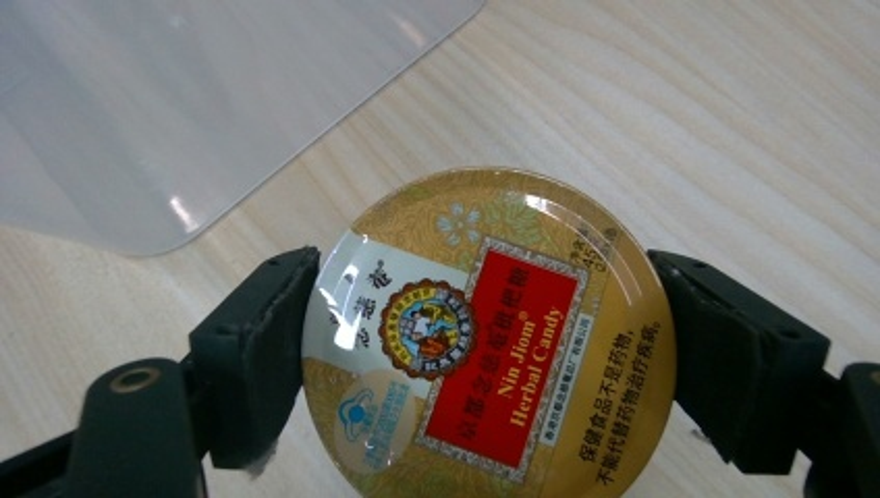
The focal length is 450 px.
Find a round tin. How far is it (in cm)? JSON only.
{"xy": [490, 337], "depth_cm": 7.3}
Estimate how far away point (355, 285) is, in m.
0.07
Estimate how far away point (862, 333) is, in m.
0.14
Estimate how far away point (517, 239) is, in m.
0.07
